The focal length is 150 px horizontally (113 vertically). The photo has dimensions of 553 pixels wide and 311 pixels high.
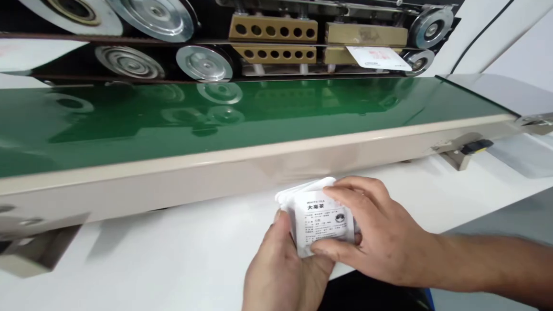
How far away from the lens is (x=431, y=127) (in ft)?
0.377

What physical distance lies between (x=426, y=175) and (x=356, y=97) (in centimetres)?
23.0

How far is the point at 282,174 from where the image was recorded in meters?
0.201

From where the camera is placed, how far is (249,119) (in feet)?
0.907

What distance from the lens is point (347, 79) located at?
8.35 inches

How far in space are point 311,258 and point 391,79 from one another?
1.164ft

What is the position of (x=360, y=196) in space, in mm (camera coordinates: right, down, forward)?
(74, 50, 123)

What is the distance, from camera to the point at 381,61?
13.5 cm

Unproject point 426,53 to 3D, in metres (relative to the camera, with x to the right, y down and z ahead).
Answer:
(0.216, -0.203, 0.162)

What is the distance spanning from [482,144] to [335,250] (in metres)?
0.267

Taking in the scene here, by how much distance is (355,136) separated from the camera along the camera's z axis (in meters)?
0.127

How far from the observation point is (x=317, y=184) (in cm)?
17.0

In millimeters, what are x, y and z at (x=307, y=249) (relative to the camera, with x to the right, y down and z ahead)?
(32, 130, 163)

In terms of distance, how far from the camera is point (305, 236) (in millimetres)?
163

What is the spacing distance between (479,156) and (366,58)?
0.380 metres

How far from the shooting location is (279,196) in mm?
182

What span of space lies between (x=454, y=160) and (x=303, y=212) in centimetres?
29.3
